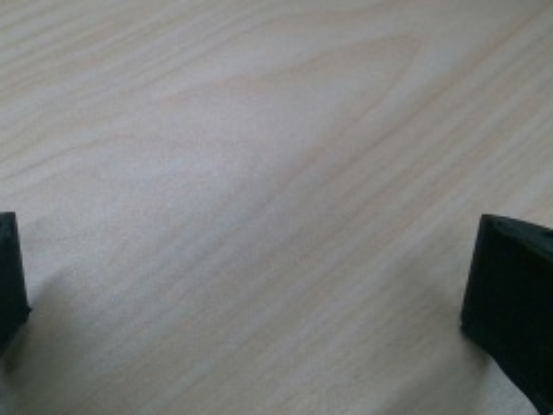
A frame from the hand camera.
Q: distance between the spot at (449, 56) and the spot at (123, 320)? (in centimetres) Roughly is fine. Reply in plain English. The direct distance between the spot at (449, 56) and the spot at (123, 320) works out to 11 cm.
Of the spot at (123, 320) and the spot at (284, 112), which sits deeper in the scene? Reply in plain English. When the spot at (123, 320) and the spot at (284, 112) are compared by camera distance, the farther is the spot at (284, 112).
Is the spot at (449, 56) more remote from the camera than the spot at (364, 302)? Yes
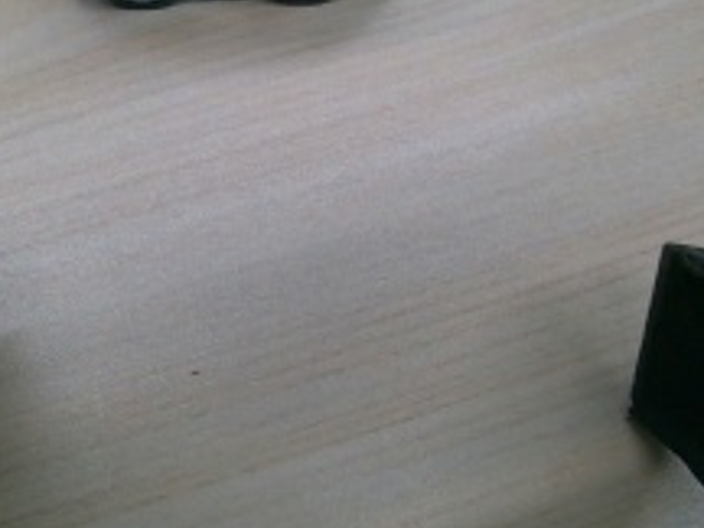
Q: distance between the spot at (158, 73) and the spot at (246, 14)? (in centimetres) Roughly is fine. Reply in plain English. The direct distance between the spot at (158, 73) and the spot at (246, 14) works out to 2 cm.
Of the spot at (246, 14) and the spot at (301, 412), which sits deeper in the scene? Reply in plain English. When the spot at (246, 14) and the spot at (301, 412) are compared by camera distance, the farther is the spot at (246, 14).
Is the spot at (66, 376) more remote from the camera than the spot at (158, 73)? No
